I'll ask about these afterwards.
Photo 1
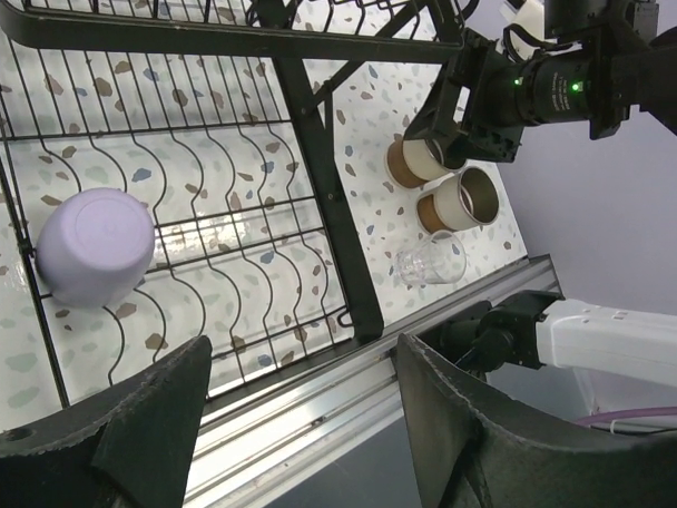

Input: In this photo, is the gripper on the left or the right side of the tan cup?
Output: left
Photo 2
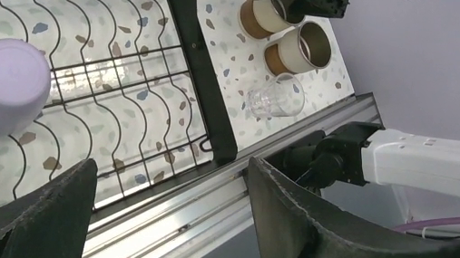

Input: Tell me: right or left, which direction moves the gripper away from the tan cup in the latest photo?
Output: left
